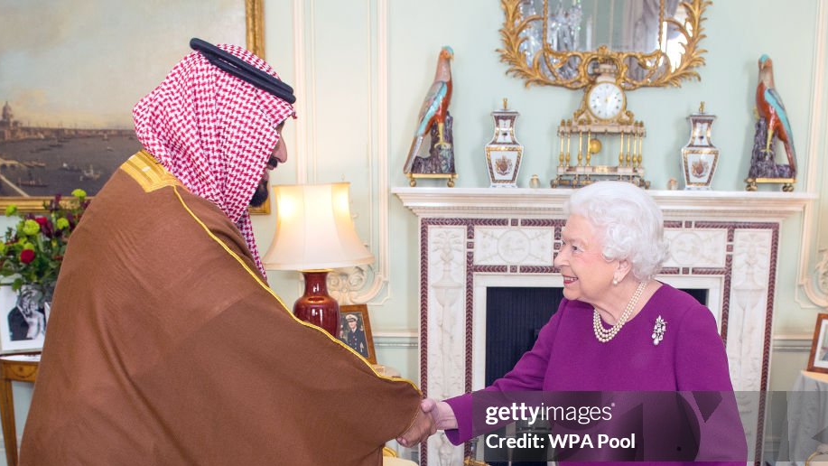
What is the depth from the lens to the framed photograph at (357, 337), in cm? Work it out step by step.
Edges: (361, 304), (371, 363)
Real size parallel to the image plane ≈ 34.2 cm
Size in the image = √((371 - 361)² + (363 - 304)²) = 60 px
Focal length ≈ 770 px
Distance from the camera = focal length × real size / size in the image = 770 × 34.2 / 60 = 438.9 cm
